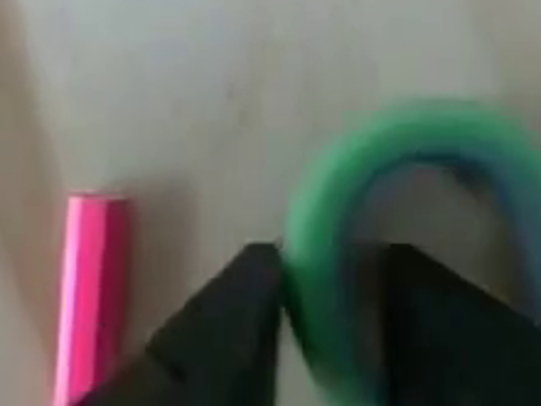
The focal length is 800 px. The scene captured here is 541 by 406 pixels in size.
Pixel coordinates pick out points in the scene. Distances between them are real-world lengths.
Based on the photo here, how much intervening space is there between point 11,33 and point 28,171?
0.019 m

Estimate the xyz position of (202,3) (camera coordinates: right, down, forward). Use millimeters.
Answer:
(-9, -27, 107)

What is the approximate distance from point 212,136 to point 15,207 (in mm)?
28

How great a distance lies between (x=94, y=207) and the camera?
0.102 metres

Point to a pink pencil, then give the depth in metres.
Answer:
(87, 301), 0.104 metres

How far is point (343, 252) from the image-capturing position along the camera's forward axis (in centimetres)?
10.2

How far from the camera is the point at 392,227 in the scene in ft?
0.350

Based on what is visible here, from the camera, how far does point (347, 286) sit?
10.2 cm

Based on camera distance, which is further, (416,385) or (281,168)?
(281,168)

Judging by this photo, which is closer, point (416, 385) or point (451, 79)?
point (416, 385)

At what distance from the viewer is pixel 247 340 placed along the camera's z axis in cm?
7.7

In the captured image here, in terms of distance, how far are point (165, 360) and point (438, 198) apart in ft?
0.157

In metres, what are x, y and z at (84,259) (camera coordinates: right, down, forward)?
(-0.024, 0.007, 0.103)

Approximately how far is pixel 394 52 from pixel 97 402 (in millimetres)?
65

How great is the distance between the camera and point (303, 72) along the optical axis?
0.108 m

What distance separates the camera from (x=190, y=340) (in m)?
0.076

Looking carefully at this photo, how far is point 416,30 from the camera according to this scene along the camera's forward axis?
0.356ft
